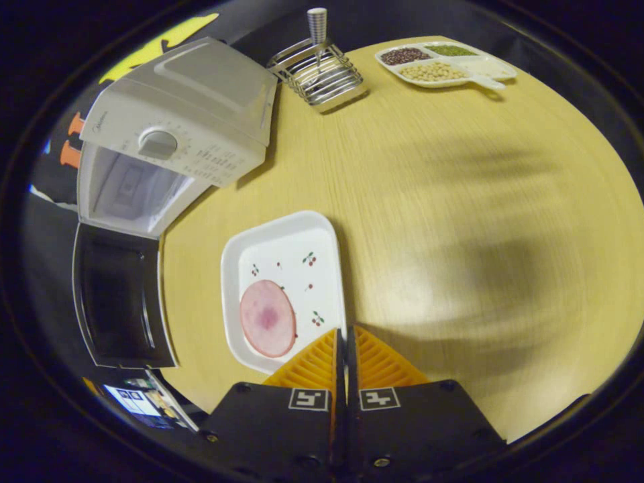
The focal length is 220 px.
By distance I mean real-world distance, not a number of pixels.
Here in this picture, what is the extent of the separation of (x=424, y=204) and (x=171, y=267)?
0.477 meters

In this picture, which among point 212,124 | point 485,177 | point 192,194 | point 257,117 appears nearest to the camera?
point 485,177

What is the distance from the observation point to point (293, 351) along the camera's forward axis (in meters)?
0.169

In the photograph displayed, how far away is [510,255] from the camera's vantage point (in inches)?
4.07

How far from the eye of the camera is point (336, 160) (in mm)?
197

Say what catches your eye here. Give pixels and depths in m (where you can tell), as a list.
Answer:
- microwave (188, 114): 0.133 m
- wire rack (319, 70)
- white plate (289, 255): 0.192 m
- open door (118, 298)
- pink ham slice (267, 318): 0.188 m

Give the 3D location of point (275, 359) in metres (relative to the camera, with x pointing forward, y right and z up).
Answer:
(0.177, -0.048, -0.131)

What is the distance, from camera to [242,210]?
0.260 metres

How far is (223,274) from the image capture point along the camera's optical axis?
0.710ft

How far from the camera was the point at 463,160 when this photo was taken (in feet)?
0.433

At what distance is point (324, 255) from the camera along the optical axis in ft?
0.567

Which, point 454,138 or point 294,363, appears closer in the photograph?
point 294,363

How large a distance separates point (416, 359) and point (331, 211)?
15.6cm

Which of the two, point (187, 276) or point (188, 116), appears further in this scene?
point (187, 276)

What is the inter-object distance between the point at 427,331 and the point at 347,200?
0.447ft

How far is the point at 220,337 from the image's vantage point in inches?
9.62

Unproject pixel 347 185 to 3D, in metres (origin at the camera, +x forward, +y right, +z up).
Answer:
(0.185, 0.022, 0.057)

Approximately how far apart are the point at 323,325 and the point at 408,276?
0.079m
